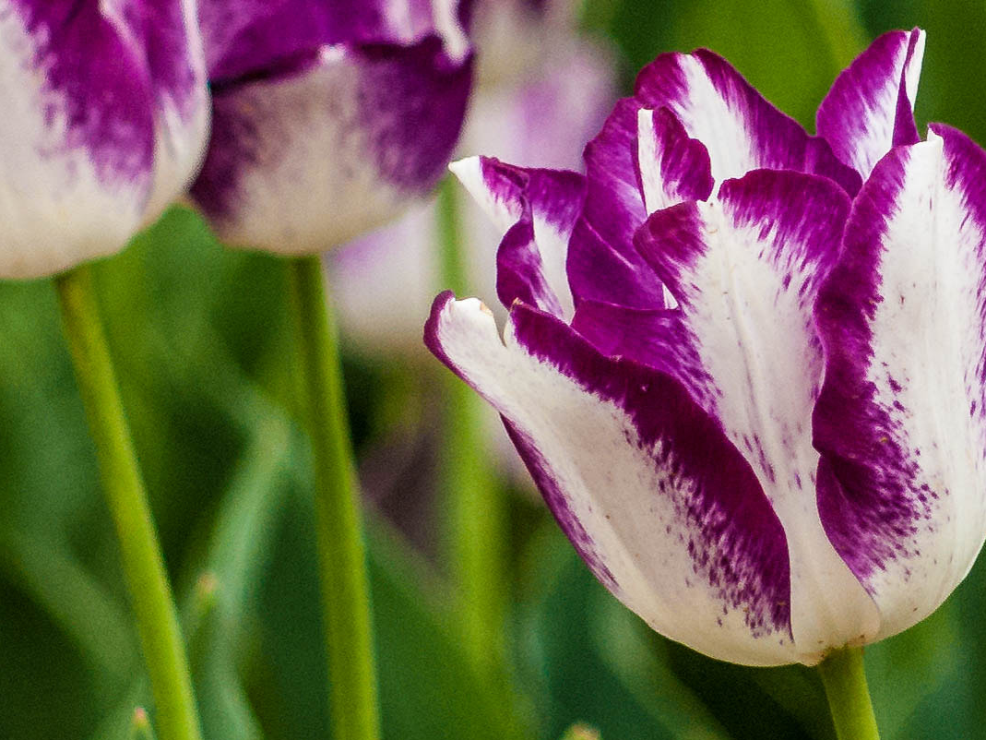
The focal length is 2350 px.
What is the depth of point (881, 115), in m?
0.240
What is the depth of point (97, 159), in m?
0.267
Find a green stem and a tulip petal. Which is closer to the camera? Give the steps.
Green stem: at (337, 536), depth ≈ 30.9 cm
Tulip petal: at (917, 372), depth ≈ 22.6 cm
Comparison: 22.6 < 30.9
Closer to the camera: tulip petal
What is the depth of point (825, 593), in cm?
23.3
